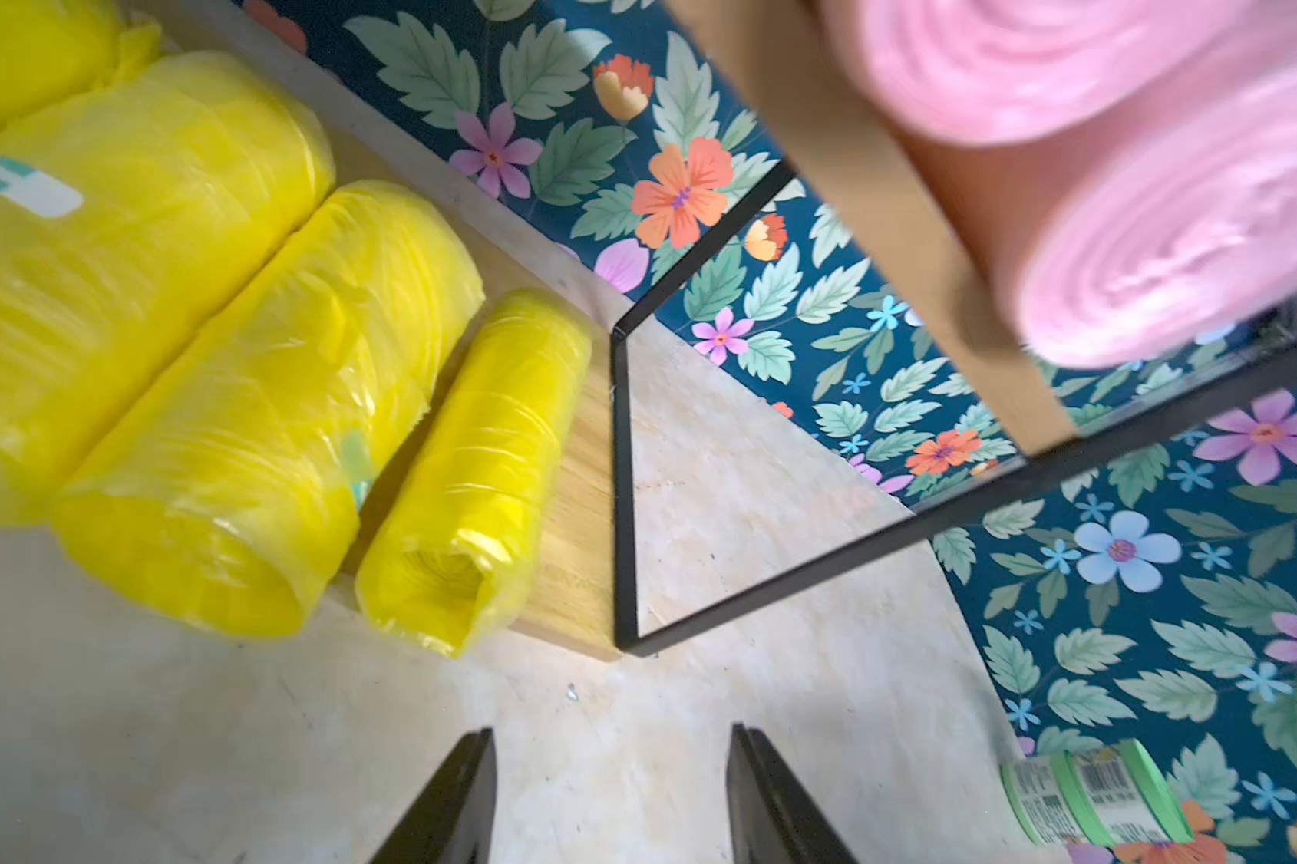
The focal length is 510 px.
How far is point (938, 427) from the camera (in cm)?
64.4
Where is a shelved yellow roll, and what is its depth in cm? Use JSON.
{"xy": [423, 592], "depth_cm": 15.5}
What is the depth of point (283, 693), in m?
0.14
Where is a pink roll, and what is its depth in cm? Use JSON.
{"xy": [985, 71], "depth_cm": 5.7}
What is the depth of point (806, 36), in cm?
6.6
